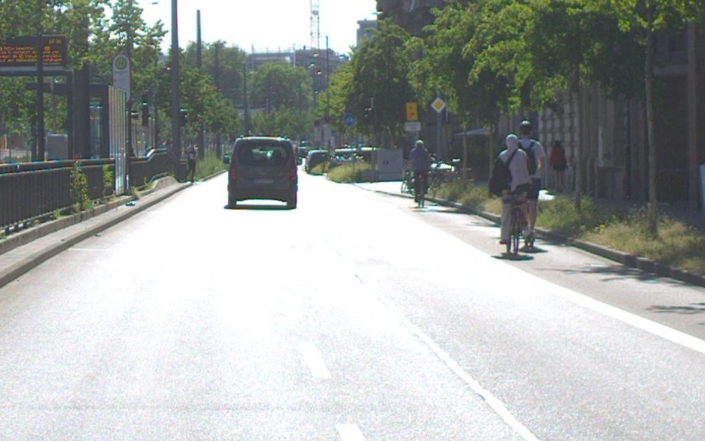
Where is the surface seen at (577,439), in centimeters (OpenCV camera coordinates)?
(122, 118, 1427)

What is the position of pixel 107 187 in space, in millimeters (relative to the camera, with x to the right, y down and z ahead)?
(-4721, -635, 49900)

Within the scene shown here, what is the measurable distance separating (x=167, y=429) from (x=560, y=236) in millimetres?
27925

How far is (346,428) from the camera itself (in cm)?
1442

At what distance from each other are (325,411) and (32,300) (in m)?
10.5

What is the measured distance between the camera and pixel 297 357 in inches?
753

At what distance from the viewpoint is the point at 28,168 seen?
3486 cm

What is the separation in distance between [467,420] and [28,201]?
807 inches

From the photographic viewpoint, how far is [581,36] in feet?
169

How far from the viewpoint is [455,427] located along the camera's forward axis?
572 inches

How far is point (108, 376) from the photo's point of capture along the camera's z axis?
17.5m

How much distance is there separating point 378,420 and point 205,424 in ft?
3.35

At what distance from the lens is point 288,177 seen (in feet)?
215

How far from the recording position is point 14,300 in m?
25.3

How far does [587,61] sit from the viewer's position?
5068 centimetres

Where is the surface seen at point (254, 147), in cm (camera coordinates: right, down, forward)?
(-248, -183, 6544)
